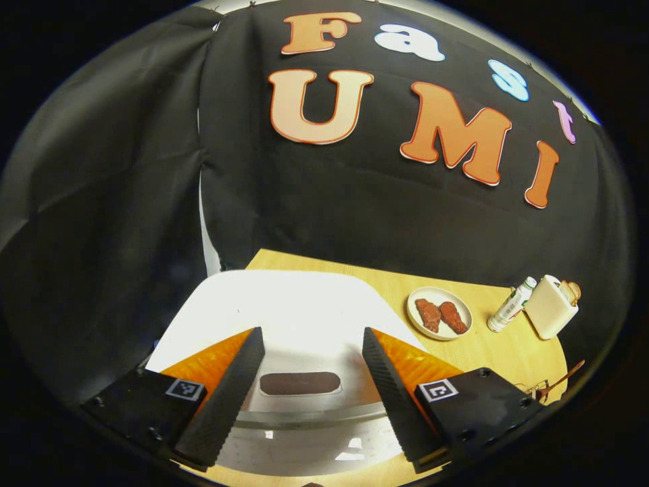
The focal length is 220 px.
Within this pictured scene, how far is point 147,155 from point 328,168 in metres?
0.592

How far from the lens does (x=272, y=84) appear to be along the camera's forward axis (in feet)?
1.715

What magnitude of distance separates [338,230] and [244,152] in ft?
1.544

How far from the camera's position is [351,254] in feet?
2.650

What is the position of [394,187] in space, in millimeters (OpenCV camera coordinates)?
(222, -202, 639)

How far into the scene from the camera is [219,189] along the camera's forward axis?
2.543 feet

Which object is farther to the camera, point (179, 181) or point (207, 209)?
point (207, 209)

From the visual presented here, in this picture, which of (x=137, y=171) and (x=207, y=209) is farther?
(x=207, y=209)

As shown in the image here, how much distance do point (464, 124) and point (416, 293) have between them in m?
0.615

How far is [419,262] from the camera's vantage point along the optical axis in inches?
29.90

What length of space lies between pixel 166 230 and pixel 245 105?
0.586 meters

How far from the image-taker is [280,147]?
2.117 ft

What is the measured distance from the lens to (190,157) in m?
0.648

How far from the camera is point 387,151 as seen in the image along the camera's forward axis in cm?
58.3

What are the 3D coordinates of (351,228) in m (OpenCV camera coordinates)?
(0.094, -0.060, 0.750)

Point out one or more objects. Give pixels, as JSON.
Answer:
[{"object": "white rice cooker", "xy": [299, 304]}, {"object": "wooden spoon", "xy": [544, 392]}, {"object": "dark oval button", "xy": [299, 383]}]

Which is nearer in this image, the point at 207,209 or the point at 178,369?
the point at 178,369

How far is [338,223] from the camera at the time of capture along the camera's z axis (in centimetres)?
75.1
